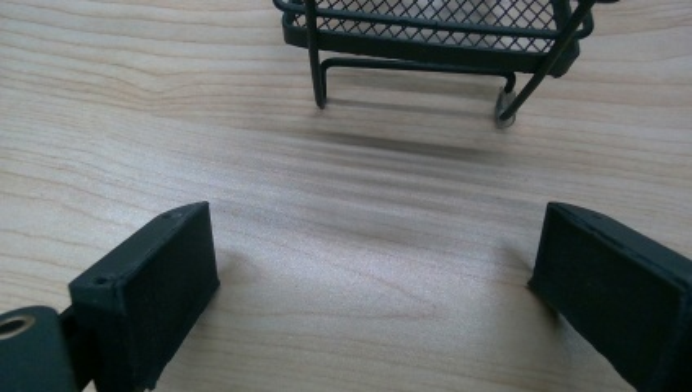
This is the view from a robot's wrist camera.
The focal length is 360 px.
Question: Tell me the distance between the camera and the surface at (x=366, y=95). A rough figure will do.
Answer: Roughly 129 mm from the viewpoint.

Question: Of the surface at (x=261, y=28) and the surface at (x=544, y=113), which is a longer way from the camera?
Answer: I think the surface at (x=261, y=28).

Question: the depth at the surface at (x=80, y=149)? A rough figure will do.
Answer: Approximately 119 mm.

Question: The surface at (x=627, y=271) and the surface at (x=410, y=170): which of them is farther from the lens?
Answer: That would be the surface at (x=410, y=170).

